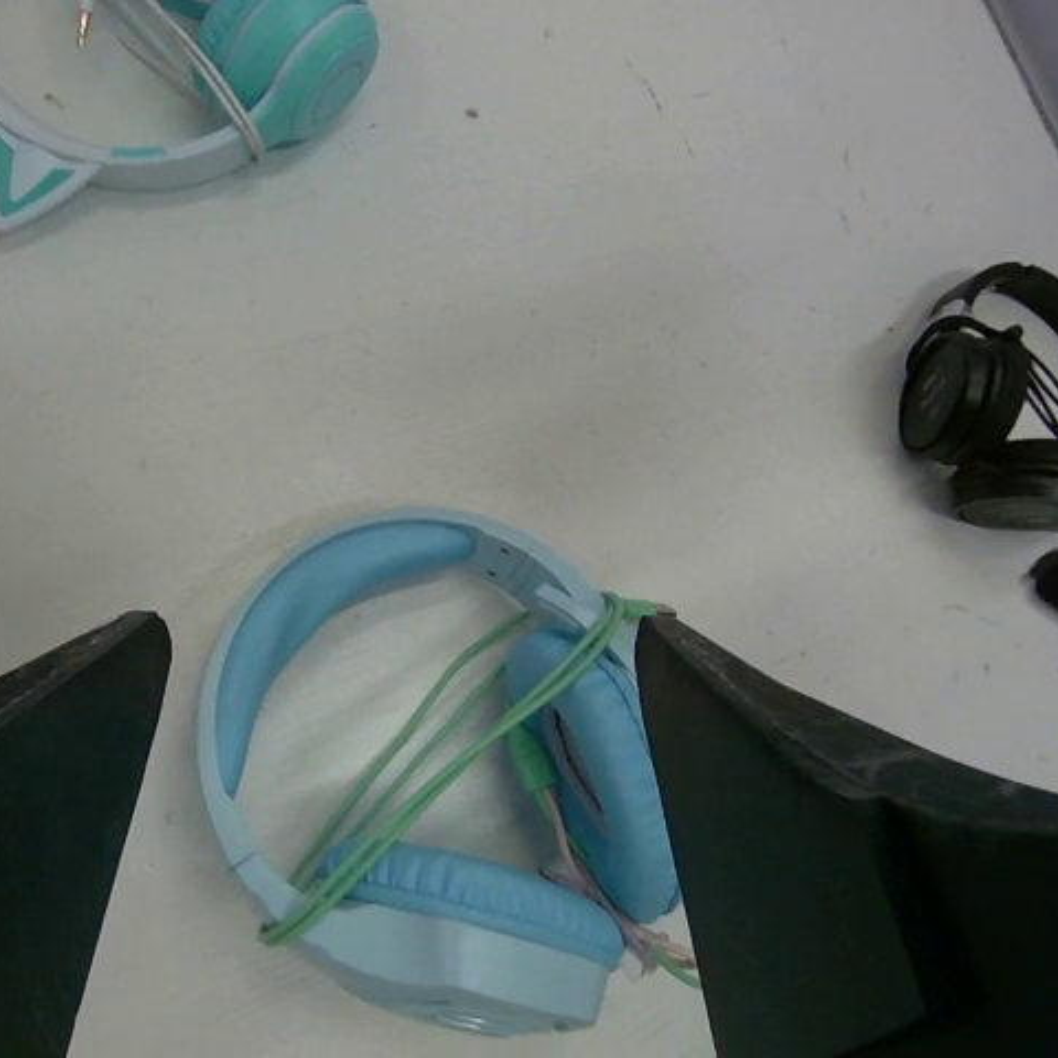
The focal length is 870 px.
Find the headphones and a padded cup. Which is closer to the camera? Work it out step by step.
Headphones: pixel (970, 373), depth ≈ 42.5 cm
Padded cup: pixel (512, 902), depth ≈ 29.3 cm
Comparison: 29.3 < 42.5
Closer to the camera: padded cup
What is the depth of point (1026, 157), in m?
0.551
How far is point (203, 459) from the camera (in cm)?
38.7
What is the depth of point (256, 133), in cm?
37.7
